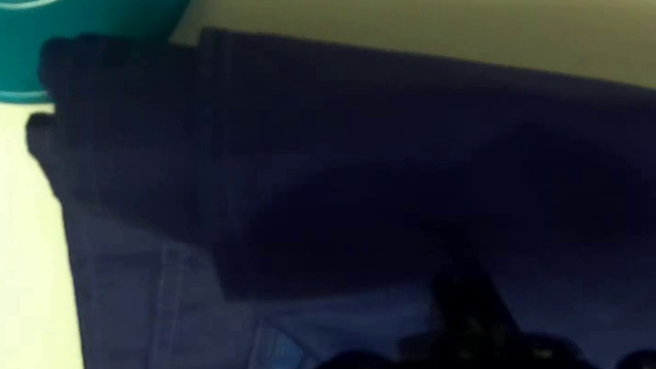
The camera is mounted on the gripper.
- How far is pixel (357, 27) to pixel (531, 282)? Measure in mm. Number only.
= 74
- distance camera pixel (388, 271)
Measure in mm. Number only.
= 160
- Kindly provide the distance between pixel (454, 8) and pixel (514, 208). Measure in mm. Number only.
= 49
